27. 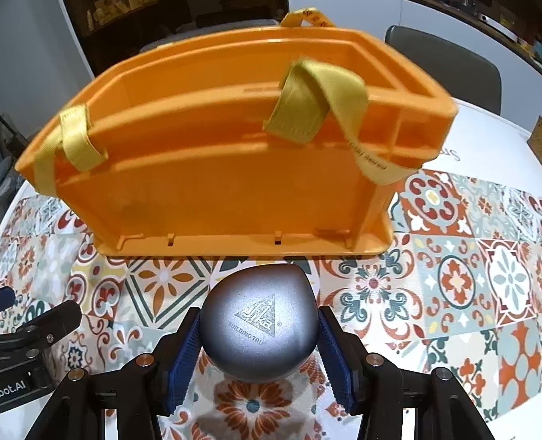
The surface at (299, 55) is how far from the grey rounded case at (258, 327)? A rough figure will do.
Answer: 25 centimetres
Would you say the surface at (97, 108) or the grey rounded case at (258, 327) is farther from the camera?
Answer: The surface at (97, 108)
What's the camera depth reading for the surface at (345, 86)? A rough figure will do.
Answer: 8 centimetres
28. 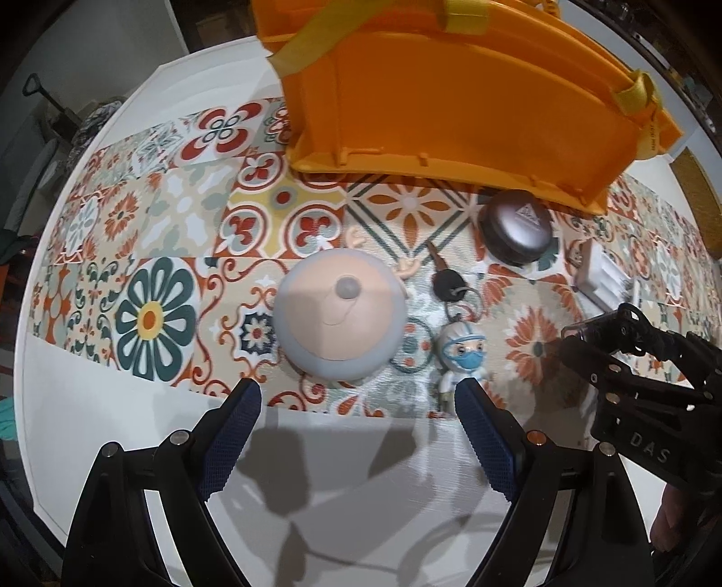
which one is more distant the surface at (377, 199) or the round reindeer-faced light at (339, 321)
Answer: The surface at (377, 199)
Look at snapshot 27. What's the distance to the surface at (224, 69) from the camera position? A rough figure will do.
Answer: 23 centimetres
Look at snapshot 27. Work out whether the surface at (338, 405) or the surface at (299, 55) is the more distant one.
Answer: The surface at (299, 55)
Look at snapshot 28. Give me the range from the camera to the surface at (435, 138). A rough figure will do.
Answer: 16 centimetres
